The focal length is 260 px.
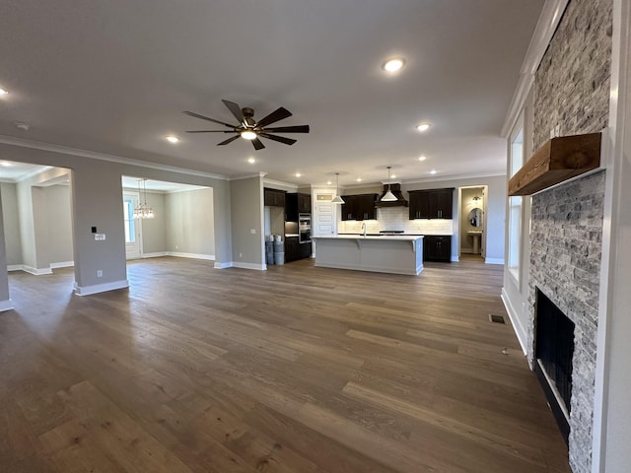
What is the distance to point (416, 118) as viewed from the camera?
11.8 ft

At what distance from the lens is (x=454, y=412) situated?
6.11 ft

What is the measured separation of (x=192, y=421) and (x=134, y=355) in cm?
137

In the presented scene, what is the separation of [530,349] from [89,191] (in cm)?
724

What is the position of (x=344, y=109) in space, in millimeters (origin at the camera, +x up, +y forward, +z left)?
(1588, 3266, -365)

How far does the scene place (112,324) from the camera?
3.56m

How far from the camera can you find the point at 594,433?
123 cm

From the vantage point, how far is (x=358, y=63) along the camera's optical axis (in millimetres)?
2334

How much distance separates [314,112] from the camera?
334cm

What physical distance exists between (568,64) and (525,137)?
1.38 metres

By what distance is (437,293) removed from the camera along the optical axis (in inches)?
188

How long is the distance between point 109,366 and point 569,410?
12.2 feet

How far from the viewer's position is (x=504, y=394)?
204 cm

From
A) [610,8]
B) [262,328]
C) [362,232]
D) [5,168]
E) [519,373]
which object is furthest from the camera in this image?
[362,232]

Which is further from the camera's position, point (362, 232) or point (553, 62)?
point (362, 232)

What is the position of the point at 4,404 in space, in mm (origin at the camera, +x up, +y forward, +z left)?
(-1303, 2020, 2412)

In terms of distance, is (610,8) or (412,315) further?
(412,315)

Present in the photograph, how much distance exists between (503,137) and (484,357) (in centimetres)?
365

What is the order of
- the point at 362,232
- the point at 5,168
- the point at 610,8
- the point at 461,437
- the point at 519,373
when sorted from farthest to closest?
1. the point at 362,232
2. the point at 5,168
3. the point at 519,373
4. the point at 461,437
5. the point at 610,8

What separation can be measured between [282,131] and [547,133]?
2.48 metres

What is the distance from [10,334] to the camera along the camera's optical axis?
3.32m

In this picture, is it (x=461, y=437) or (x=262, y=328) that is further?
(x=262, y=328)

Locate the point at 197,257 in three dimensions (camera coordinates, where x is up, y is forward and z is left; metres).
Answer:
(-0.81, 9.94, 4.49)
